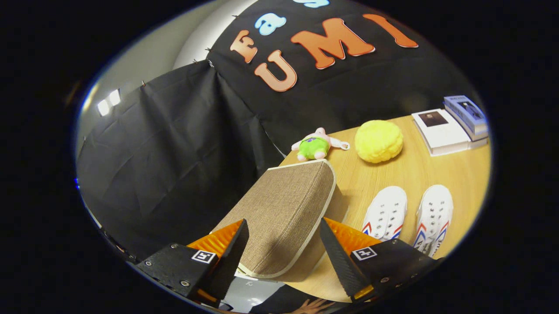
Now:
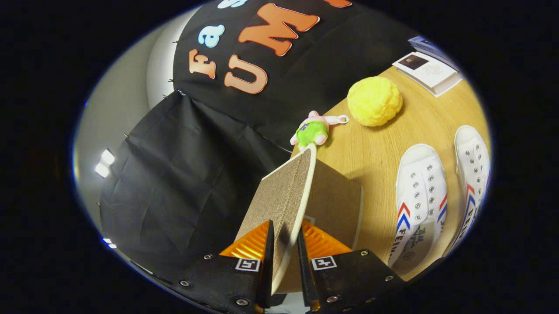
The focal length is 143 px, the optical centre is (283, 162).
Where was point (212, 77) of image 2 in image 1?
[247, 61]
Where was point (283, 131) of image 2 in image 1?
[285, 134]
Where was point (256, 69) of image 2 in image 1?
[290, 71]
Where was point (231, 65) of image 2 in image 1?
[270, 58]
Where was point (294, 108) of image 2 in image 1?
[304, 118]
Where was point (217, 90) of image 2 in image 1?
[245, 74]
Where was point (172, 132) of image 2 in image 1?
[184, 97]
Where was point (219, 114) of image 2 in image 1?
[235, 96]
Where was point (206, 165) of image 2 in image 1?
[202, 139]
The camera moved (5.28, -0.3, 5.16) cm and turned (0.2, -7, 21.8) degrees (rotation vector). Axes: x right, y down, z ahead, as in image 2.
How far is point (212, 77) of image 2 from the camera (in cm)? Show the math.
In image 1: (247, 61)
Lens distortion: too large to triangulate
Depth by eye ≈ 77.1 cm
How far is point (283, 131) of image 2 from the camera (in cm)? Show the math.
In image 1: (285, 134)
Lens distortion: too large to triangulate
Depth by eye ≈ 105.1 cm
